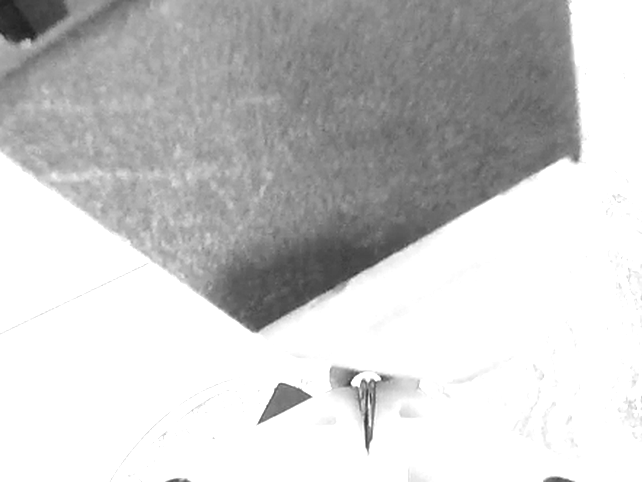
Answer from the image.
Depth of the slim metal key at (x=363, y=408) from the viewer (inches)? 3.3in.
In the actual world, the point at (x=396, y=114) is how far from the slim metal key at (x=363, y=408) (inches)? 1.9in.
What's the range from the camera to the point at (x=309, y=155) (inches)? 2.1in.
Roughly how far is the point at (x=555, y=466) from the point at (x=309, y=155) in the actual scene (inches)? 1.8in.
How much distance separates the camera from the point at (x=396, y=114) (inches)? 2.0in.
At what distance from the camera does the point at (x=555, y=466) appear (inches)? 2.6in.
